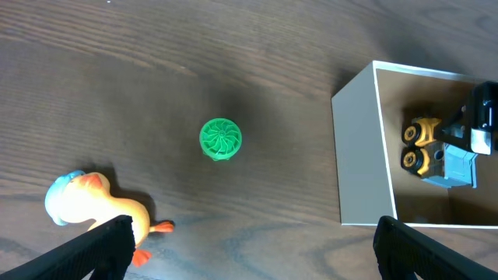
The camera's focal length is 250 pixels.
If the robot picked up the box seen at column 393, row 92, it would carry it to the yellow duck toy seen at column 80, row 201 by moving it to the left in the frame.
To line up with the gripper, the green round toy seen at column 220, row 136 should be shifted sideways, as seen in the image, to the right.
Along the image's vertical axis, the green round toy seen at column 220, row 136 is displaced from the yellow duck toy seen at column 80, row 201 in this direction: up.
